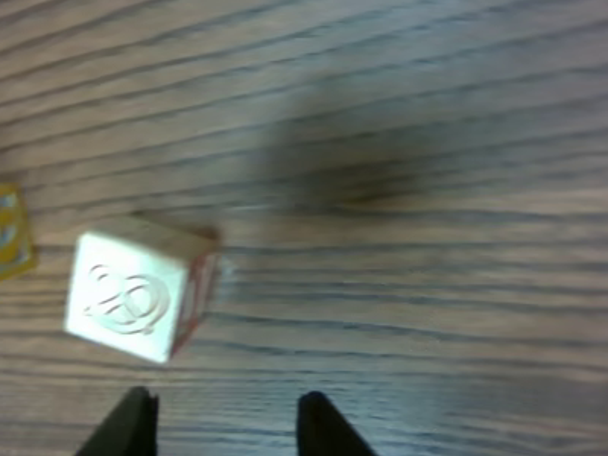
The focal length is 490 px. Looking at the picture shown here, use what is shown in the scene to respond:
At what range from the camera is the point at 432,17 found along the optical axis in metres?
0.135

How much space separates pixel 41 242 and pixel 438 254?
4.96 inches

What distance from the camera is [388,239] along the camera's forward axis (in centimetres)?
14.6

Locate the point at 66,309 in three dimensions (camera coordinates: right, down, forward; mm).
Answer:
(-81, 28, 159)

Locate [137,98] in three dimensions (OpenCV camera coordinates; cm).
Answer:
(-5.1, -4.0, 14.5)

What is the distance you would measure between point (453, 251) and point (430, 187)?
0.76 inches

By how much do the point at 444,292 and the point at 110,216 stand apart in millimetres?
105

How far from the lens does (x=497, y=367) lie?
5.89 inches

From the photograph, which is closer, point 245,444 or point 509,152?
point 509,152

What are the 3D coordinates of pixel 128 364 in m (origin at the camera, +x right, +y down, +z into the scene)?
(-0.059, 0.046, 0.160)

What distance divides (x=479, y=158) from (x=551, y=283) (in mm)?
40

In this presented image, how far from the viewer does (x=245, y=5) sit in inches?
5.44

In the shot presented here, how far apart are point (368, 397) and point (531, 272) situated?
0.194ft

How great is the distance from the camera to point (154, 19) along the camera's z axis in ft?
0.462

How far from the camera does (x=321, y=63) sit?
139 millimetres

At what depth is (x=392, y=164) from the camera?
142mm

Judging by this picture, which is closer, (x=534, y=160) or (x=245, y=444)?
(x=534, y=160)

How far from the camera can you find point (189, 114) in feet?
0.474

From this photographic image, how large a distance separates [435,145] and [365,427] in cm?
8.8

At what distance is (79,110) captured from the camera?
14.7 centimetres
